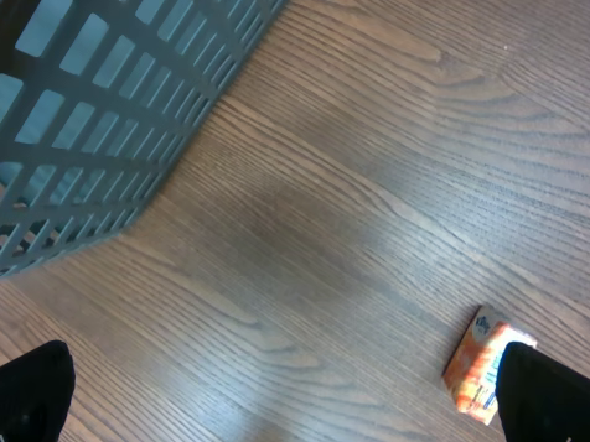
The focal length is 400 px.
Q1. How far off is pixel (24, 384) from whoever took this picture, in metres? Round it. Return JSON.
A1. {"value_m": 0.08}

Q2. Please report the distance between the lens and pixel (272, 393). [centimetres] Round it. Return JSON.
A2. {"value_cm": 37}

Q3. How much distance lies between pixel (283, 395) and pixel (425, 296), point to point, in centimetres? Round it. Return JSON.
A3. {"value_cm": 16}

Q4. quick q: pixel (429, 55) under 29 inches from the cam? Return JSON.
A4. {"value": true}

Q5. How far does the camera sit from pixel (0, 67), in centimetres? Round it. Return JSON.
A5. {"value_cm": 13}

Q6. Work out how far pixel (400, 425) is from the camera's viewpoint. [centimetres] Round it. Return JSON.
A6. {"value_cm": 36}

